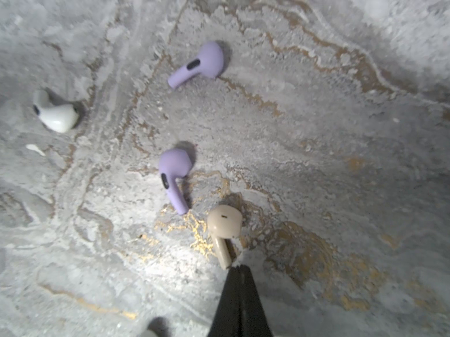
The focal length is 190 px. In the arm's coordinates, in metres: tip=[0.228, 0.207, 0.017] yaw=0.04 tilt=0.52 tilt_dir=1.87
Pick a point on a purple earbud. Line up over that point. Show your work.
Purple earbud: at (175, 162)
Where the gripper would land: (239, 267)
Gap right in the picture: about -0.031 m
Gap up in the picture: about 0.053 m
Picture right, in the arm's axes = (cos(yaw), sin(yaw)) = (cos(0.04), sin(0.04)) = (0.999, 0.040)
Picture up, in the arm's axes = (-sin(yaw), cos(yaw)) = (-0.040, 0.999)
Move = gap right * picture right + gap up * picture up = -0.031 * (0.999, 0.040) + 0.053 * (-0.040, 0.999) = (-0.033, 0.052) m
Goal = tip + move = (0.228, 0.207) + (-0.033, 0.052) = (0.195, 0.259) m
Distance to move = sqrt((-0.033)^2 + 0.052^2) = 0.062 m
Lined up already (within 0.02 m)? 0.062 >= 0.02, so no
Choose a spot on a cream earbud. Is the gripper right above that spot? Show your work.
Cream earbud: at (225, 217)
Where the gripper would land: (239, 267)
Gap right in the picture: about -0.005 m
Gap up in the picture: about 0.027 m
Picture right, in the arm's axes = (cos(yaw), sin(yaw)) = (cos(0.04), sin(0.04)) = (0.999, 0.040)
Picture up, in the arm's axes = (-sin(yaw), cos(yaw)) = (-0.040, 0.999)
Move = gap right * picture right + gap up * picture up = -0.005 * (0.999, 0.040) + 0.027 * (-0.040, 0.999) = (-0.006, 0.027) m
Goal = tip + move = (0.228, 0.207) + (-0.006, 0.027) = (0.222, 0.234) m
Distance to move = sqrt((-0.006)^2 + 0.027^2) = 0.028 m
Lined up (within 0.02 m)? 0.028 >= 0.02, so no
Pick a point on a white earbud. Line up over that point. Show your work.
White earbud: at (58, 116)
Where the gripper would land: (239, 267)
Gap right in the picture: about -0.098 m
Gap up in the picture: about 0.077 m
Picture right, in the arm's axes = (cos(yaw), sin(yaw)) = (cos(0.04), sin(0.04)) = (0.999, 0.040)
Picture up, in the arm's axes = (-sin(yaw), cos(yaw)) = (-0.040, 0.999)
Move = gap right * picture right + gap up * picture up = -0.098 * (0.999, 0.040) + 0.077 * (-0.040, 0.999) = (-0.101, 0.073) m
Goal = tip + move = (0.228, 0.207) + (-0.101, 0.073) = (0.127, 0.280) m
Distance to move = sqrt((-0.101)^2 + 0.073^2) = 0.125 m
Lined up already (within 0.02 m)? 0.125 >= 0.02, so no
